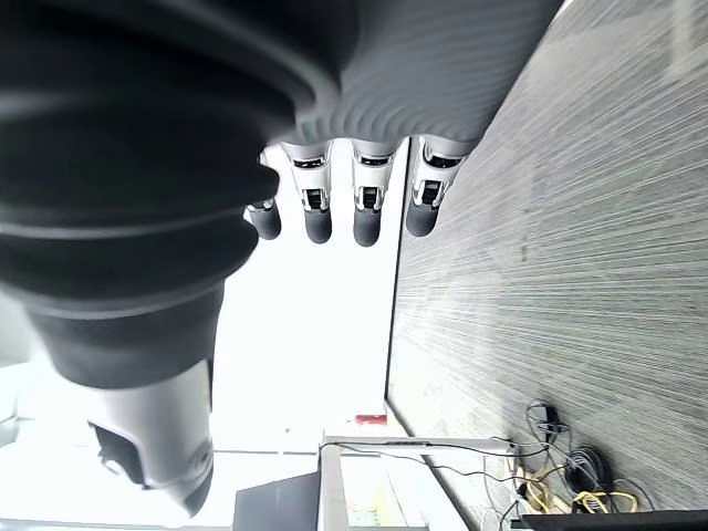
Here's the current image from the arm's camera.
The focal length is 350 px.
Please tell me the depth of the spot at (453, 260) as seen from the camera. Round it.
167 centimeters
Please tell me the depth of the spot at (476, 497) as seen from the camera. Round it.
126 centimeters
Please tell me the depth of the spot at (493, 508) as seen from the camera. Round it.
114 centimeters
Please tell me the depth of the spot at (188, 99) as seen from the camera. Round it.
6 centimeters
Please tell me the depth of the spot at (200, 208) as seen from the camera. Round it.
7 centimeters
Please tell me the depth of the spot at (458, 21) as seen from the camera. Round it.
7 centimeters
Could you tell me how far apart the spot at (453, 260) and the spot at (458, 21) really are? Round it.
168 centimeters
